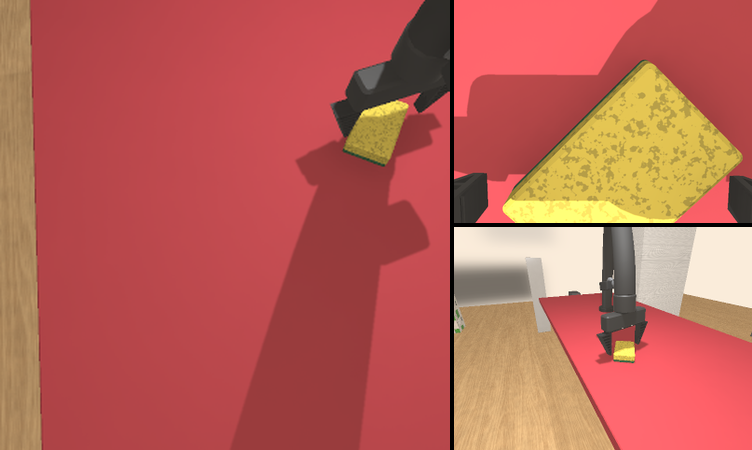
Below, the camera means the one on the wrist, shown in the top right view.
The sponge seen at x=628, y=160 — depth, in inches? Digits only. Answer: 6.5
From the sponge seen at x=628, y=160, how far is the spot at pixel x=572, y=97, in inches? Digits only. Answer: 1.6
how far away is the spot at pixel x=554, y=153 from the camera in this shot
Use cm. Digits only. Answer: 16.8
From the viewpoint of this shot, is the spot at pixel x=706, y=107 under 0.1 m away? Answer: No.
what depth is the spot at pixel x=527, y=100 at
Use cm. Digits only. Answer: 18.5
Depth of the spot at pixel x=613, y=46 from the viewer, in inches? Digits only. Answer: 7.1
